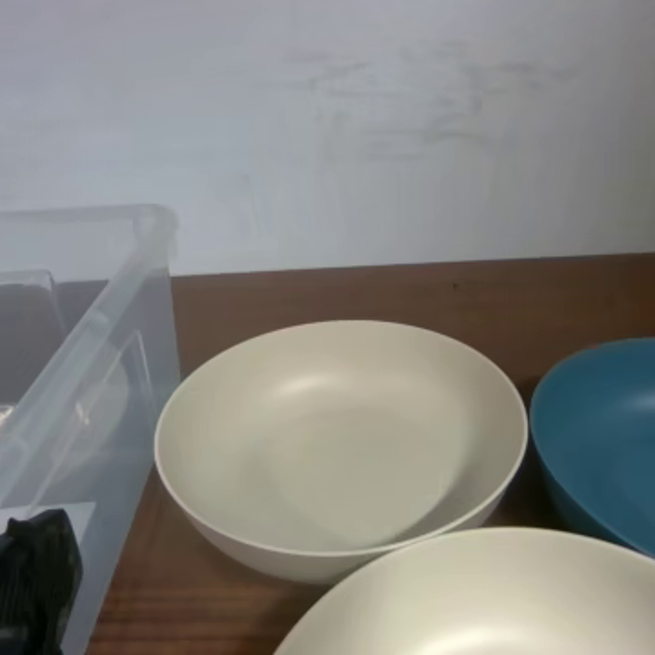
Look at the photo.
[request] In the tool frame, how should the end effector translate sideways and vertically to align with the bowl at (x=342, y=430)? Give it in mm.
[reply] left by 13 millimetres, then down by 153 millimetres
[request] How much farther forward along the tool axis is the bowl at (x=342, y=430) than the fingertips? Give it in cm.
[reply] 25.3 centimetres
